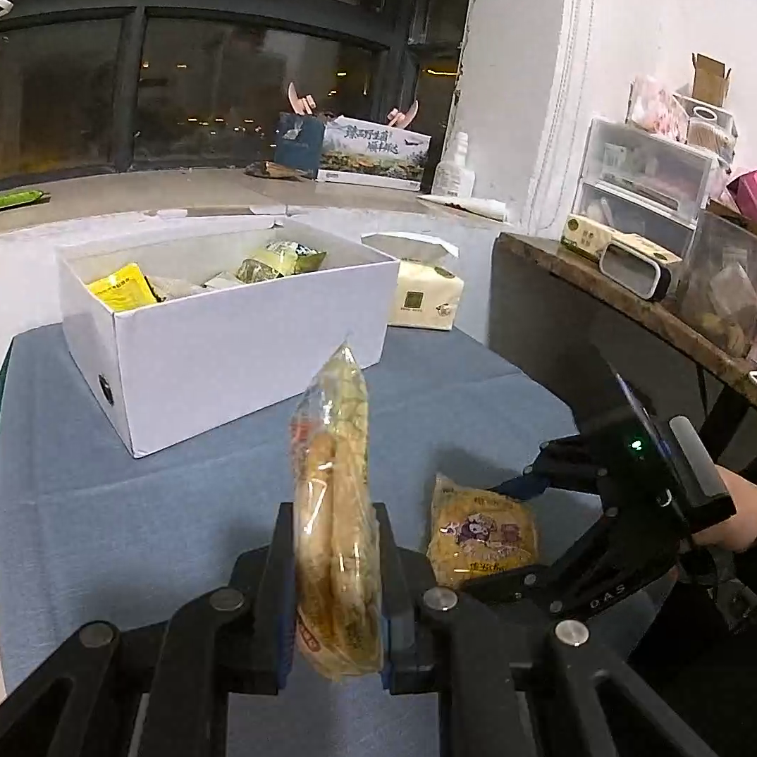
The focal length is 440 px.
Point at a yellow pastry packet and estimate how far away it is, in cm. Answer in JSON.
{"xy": [337, 501], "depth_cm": 10.6}
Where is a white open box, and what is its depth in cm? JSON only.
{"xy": [228, 353], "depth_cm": 31.7}
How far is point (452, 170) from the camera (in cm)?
87.3
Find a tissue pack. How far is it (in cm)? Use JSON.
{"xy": [422, 297], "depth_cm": 54.2}
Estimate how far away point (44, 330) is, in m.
0.441
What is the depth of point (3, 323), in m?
0.414
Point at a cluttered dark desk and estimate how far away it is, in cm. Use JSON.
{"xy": [693, 353], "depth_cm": 49.1}
